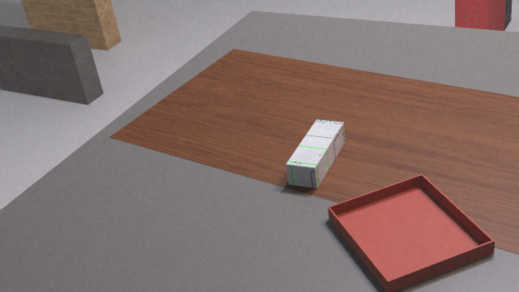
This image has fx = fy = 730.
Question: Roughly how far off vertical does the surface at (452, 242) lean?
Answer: 90°

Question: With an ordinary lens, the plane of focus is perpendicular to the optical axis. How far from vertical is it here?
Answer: 32°

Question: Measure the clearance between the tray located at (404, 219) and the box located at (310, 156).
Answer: 6 cm

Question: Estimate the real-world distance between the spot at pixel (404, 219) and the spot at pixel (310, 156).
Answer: 14 cm

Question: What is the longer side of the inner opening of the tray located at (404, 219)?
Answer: 14 cm

